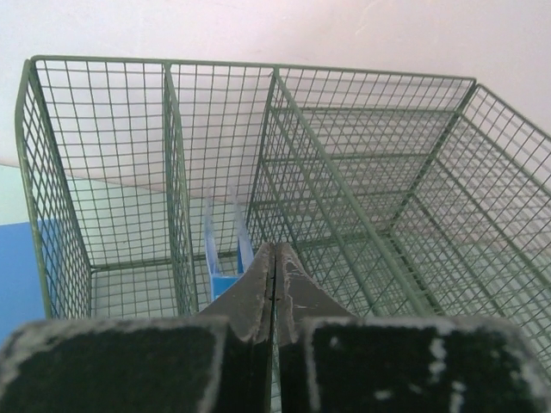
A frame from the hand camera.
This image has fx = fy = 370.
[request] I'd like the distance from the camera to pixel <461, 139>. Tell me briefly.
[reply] I'd estimate 41.9cm.
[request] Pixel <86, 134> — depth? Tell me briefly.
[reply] The camera is 47.9cm from pixel <86, 134>.
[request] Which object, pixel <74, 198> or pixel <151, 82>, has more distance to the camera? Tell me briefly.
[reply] Pixel <74, 198> sits farther back.
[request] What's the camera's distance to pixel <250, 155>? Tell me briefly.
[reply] About 47.7cm.
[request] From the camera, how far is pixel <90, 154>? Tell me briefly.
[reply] The camera is 50.0cm from pixel <90, 154>.
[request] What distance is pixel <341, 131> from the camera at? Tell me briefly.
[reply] Somewhere near 39.1cm.
